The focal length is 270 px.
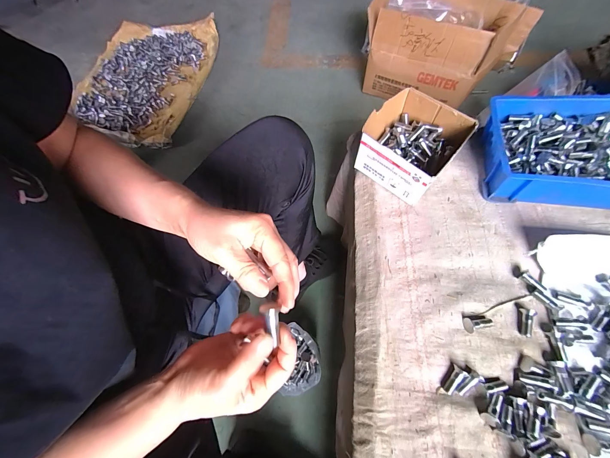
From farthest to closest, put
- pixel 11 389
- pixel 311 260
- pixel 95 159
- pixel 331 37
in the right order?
pixel 331 37, pixel 311 260, pixel 95 159, pixel 11 389

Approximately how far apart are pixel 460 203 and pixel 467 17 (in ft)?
2.718

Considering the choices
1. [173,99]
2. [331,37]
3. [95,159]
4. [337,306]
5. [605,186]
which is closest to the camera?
[95,159]

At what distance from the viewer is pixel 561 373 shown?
1.085 ft

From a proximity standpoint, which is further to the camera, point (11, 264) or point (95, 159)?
point (95, 159)

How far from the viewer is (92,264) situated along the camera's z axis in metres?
0.199

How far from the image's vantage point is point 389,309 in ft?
1.238

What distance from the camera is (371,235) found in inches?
17.08

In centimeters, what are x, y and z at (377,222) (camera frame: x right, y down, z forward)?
(11.9, -1.0, 43.7)

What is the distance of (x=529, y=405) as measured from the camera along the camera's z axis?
320mm

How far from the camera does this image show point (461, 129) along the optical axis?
0.445 metres

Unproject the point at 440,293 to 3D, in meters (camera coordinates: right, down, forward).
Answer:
(0.198, 0.094, 0.390)

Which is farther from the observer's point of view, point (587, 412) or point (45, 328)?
point (587, 412)

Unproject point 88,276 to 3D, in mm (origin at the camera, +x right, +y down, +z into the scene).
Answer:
(-159, 35, 197)

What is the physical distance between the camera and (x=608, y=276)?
392mm

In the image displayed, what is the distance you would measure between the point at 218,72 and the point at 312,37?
1.661 ft

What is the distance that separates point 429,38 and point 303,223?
749 millimetres

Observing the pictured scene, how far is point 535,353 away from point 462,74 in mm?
837

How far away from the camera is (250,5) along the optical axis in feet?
4.617

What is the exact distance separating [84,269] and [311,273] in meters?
0.480

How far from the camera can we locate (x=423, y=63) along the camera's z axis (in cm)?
86.8

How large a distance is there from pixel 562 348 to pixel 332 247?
462mm
